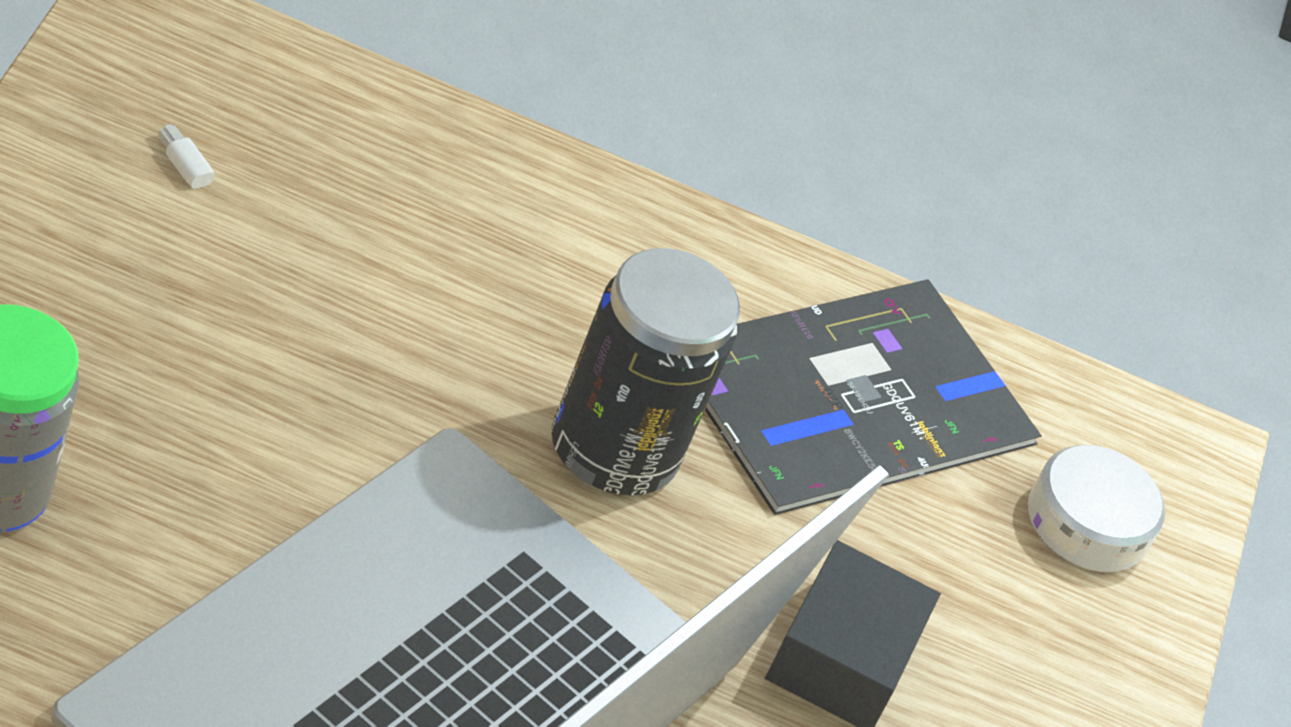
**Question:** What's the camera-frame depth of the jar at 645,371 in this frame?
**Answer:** 2.11 meters

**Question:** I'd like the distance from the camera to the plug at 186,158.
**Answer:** 2.27 meters

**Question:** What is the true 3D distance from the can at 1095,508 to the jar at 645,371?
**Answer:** 0.34 meters

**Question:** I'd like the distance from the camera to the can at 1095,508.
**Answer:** 2.26 meters

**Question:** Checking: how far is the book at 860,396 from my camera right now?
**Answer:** 2.30 meters

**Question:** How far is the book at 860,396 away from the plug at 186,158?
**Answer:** 0.47 meters

